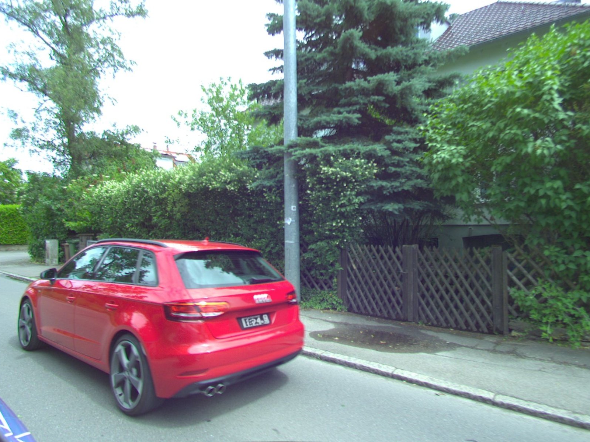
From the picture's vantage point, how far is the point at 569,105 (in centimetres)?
447

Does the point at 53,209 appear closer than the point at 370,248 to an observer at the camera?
No

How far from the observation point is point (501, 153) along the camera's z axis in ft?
19.3

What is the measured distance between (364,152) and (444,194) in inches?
76.8

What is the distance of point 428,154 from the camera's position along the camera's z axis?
614 cm

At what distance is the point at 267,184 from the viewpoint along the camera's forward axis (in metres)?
7.80

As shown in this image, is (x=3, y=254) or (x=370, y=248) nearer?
(x=370, y=248)

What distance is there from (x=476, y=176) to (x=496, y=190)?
51 centimetres

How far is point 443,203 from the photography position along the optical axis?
7.07 m

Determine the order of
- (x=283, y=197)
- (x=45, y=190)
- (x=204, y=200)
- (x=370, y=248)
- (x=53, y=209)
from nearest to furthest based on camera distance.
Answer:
(x=370, y=248) < (x=283, y=197) < (x=204, y=200) < (x=53, y=209) < (x=45, y=190)

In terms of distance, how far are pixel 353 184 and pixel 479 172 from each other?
2048mm

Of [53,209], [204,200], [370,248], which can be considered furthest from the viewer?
[53,209]

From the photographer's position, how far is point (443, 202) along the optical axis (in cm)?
705

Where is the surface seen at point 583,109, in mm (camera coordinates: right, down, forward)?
(3414, -1278, 4445)

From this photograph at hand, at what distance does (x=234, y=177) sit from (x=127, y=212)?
557 cm

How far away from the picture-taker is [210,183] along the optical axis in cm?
859

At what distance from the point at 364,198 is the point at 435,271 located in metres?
1.77

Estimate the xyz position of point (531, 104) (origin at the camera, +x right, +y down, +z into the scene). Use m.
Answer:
(2.83, -1.36, 4.48)

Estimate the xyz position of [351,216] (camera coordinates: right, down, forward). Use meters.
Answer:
(1.04, -0.09, 6.76)

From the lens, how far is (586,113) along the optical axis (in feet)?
14.4

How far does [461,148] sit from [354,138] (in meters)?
2.25

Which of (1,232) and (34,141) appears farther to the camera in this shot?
(1,232)

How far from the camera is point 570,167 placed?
4617 mm
